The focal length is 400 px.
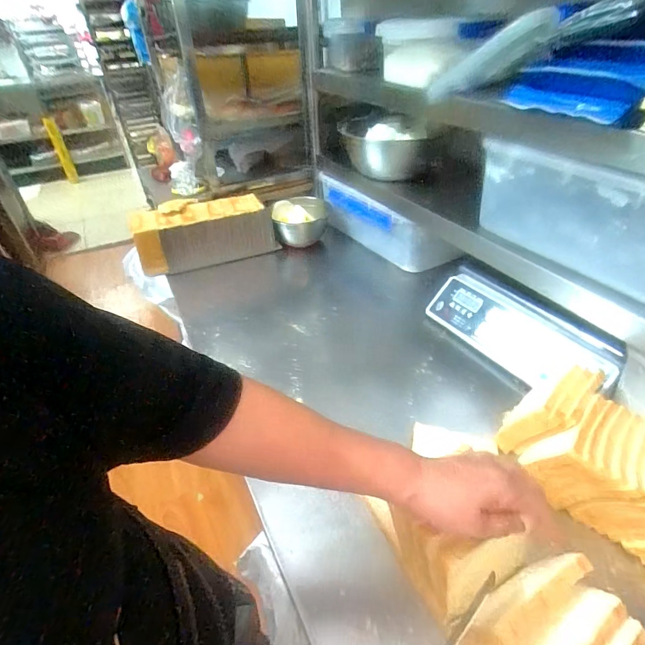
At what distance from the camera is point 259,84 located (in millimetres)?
1433

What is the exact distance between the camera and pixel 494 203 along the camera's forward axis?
2.170ft

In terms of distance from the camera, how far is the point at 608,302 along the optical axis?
0.552 meters

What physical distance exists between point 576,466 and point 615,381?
0.680 feet

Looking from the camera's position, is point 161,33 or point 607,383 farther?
point 161,33

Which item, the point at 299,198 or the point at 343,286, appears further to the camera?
the point at 299,198

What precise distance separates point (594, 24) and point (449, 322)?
0.482 metres

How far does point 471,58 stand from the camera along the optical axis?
0.532 m

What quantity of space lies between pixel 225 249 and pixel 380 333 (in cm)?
45.8

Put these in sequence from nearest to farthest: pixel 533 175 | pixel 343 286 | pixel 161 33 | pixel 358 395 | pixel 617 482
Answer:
pixel 617 482 → pixel 533 175 → pixel 358 395 → pixel 343 286 → pixel 161 33

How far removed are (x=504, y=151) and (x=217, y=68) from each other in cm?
109.8

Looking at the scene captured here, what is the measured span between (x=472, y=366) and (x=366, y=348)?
0.635ft

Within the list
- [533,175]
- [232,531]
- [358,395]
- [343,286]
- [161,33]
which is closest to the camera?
[533,175]

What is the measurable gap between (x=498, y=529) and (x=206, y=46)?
4.041 feet

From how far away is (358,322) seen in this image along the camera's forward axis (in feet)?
2.745

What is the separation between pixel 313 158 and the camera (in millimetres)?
1190

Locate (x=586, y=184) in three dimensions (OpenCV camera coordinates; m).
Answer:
(0.333, -0.174, 0.504)

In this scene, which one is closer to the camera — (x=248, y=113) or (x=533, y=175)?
(x=533, y=175)

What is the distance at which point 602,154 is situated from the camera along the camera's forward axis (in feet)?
1.530

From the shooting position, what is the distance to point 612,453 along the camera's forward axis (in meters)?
0.461

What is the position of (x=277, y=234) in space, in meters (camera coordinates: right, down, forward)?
(-0.117, -0.229, 1.040)

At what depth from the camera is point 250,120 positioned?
1.007m

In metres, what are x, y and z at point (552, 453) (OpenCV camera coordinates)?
(0.276, 0.156, 0.478)
